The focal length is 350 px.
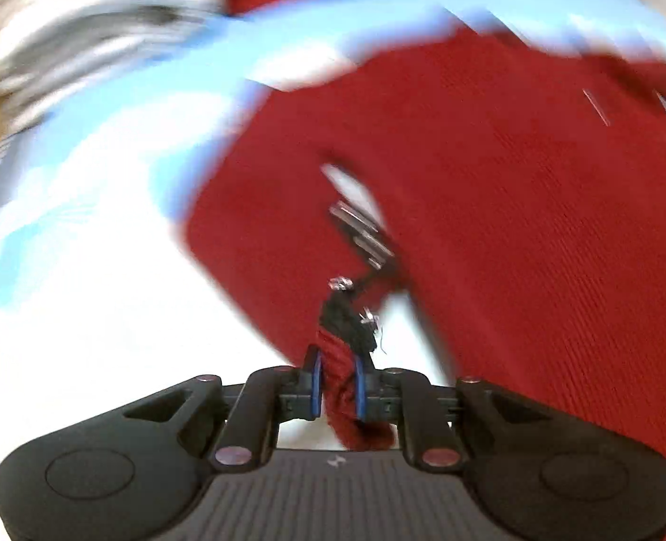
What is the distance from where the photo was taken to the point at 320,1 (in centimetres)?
58.5

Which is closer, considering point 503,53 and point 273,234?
point 273,234

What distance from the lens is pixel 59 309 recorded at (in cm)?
27.7

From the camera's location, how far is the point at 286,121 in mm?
340

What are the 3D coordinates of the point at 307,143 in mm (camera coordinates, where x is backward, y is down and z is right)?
(-318, -120, -25)

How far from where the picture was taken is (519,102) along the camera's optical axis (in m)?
0.308

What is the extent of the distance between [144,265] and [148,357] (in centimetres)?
9.0

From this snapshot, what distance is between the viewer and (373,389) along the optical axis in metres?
0.101

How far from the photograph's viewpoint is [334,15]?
1.744 feet

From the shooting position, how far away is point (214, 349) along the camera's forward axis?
0.788 feet

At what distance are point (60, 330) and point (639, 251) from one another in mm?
533

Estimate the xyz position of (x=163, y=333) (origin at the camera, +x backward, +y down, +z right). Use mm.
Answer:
(-252, 49, -134)

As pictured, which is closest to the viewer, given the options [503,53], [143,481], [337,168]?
[143,481]

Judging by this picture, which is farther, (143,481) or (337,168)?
(337,168)

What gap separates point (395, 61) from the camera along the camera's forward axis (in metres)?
0.354

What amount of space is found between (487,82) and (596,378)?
1.049 ft

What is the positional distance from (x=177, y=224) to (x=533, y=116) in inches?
14.66

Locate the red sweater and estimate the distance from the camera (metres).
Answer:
(515, 217), 0.245 metres
